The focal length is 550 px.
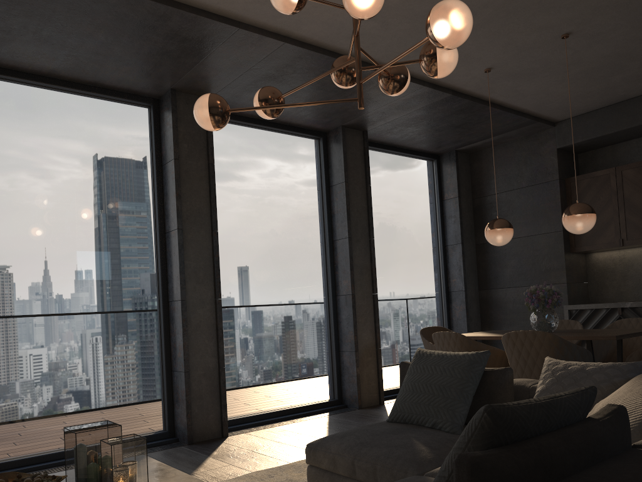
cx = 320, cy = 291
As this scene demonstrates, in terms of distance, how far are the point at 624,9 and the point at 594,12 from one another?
21 centimetres

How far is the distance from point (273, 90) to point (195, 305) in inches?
83.8

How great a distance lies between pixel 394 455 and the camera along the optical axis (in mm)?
2565

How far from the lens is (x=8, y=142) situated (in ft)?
13.7

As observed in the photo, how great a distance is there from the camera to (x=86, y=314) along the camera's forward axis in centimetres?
445

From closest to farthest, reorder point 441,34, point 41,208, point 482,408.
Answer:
1. point 482,408
2. point 441,34
3. point 41,208

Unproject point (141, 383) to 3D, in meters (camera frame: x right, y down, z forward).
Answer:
(-1.52, 0.78, 4.69)

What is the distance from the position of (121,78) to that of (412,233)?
3.82 metres

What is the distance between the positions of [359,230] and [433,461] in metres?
3.79

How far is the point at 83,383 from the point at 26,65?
8.05ft

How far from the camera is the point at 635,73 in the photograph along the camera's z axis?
5.10m

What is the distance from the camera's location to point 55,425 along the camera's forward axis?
425 cm

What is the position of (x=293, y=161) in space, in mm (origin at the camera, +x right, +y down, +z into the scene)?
(-294, -1371, 5834)

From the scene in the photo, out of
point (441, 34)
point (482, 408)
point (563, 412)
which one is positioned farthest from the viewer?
point (441, 34)

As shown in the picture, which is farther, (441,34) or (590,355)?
(590,355)

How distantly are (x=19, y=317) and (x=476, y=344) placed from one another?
3.40 metres

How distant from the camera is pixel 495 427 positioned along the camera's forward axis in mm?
1355

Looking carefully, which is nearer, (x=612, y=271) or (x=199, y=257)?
(x=199, y=257)

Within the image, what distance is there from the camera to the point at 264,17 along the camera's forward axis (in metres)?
3.77

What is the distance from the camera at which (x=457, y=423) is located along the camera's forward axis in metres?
2.83

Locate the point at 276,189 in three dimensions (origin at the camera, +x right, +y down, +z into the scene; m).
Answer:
(-0.46, -1.04, 5.68)

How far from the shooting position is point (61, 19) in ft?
11.7

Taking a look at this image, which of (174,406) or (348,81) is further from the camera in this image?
(174,406)
